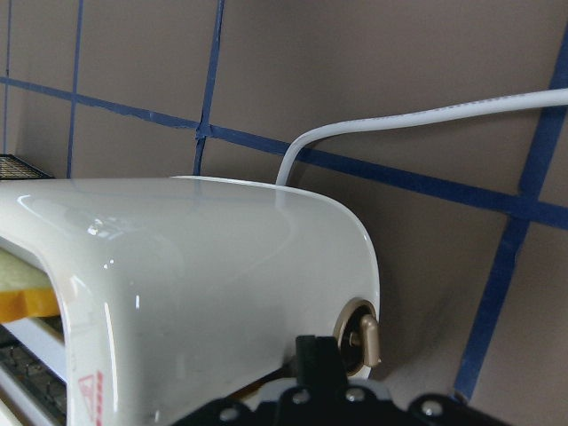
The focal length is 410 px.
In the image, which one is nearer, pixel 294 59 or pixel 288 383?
pixel 288 383

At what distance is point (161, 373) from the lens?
0.429ft

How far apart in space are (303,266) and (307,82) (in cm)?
13.9

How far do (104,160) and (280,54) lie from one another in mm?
261

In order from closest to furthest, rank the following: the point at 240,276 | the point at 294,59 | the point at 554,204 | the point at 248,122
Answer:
the point at 240,276, the point at 554,204, the point at 294,59, the point at 248,122

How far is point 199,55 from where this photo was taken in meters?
0.34

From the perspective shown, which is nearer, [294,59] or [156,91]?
[294,59]

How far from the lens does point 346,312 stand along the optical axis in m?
0.20

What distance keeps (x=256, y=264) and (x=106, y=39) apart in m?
0.38

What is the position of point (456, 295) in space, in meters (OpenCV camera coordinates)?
(0.088, 0.045, 0.215)

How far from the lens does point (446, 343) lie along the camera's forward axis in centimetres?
22.0

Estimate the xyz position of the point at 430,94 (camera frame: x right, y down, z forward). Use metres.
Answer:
(0.076, -0.062, 0.219)

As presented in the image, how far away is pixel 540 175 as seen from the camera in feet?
0.62

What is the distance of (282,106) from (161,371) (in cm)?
20.0

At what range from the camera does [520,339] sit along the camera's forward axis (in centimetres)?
19.7

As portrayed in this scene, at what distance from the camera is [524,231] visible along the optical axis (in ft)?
0.64

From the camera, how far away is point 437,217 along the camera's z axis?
8.65 inches
